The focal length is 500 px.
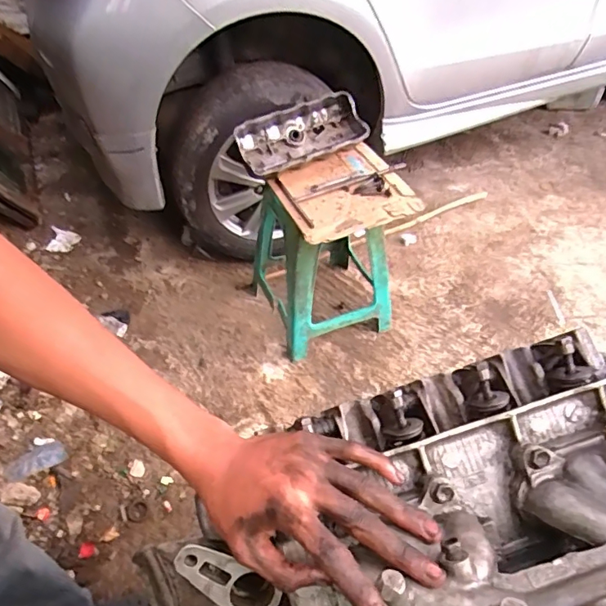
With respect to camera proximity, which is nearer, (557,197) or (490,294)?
(490,294)

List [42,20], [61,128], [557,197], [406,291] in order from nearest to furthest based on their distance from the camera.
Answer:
[42,20] < [406,291] < [557,197] < [61,128]

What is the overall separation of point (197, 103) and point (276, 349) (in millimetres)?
693

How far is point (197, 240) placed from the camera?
1.637m

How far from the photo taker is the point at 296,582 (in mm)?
314

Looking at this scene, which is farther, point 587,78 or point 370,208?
point 587,78

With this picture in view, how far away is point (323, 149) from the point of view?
4.155ft

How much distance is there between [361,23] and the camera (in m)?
1.276

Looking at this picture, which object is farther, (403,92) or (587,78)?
(587,78)

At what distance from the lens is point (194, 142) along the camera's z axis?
1.353 metres

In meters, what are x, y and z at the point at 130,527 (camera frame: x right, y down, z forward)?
(-0.392, 0.510, 1.088)

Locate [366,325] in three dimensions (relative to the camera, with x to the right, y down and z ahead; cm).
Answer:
(18.8, 7.1, 151.2)

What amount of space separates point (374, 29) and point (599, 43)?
2.906ft

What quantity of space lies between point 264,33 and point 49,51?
0.538 m

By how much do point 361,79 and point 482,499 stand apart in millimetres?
1257

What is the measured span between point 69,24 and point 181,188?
445mm

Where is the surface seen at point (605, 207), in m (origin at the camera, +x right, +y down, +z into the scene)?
(1.037, -0.323, 1.824)

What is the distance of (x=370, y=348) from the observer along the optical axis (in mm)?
1469

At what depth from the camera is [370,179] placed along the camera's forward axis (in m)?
1.189

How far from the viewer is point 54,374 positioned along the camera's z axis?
33.3cm

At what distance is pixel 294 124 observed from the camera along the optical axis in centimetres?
127.2

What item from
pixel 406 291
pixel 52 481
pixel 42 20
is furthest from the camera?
pixel 406 291

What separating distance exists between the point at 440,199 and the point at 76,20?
1253mm
